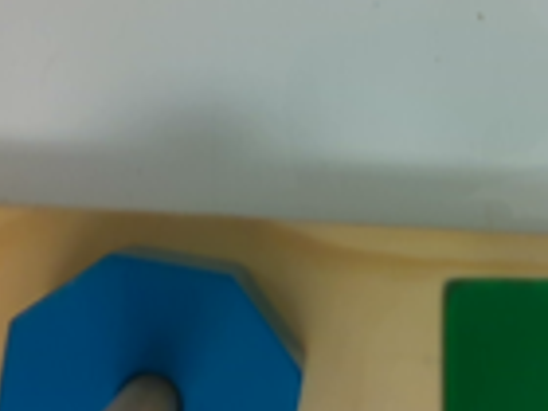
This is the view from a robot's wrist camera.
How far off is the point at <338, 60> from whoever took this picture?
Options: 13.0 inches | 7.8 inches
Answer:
13.0 inches
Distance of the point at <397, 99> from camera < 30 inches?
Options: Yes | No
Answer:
Yes
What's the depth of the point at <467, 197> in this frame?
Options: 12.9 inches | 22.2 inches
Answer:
12.9 inches
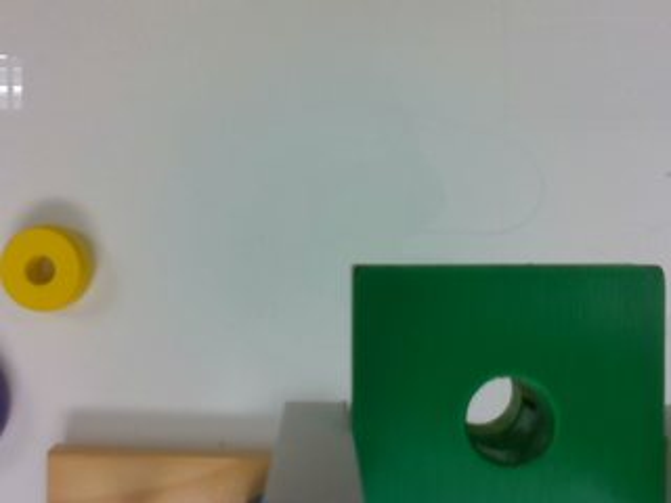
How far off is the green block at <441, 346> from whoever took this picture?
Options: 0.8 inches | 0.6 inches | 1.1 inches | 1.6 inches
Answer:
1.6 inches
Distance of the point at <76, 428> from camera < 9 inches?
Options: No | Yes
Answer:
No
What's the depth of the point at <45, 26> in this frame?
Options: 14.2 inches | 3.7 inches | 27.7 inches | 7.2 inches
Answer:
14.2 inches
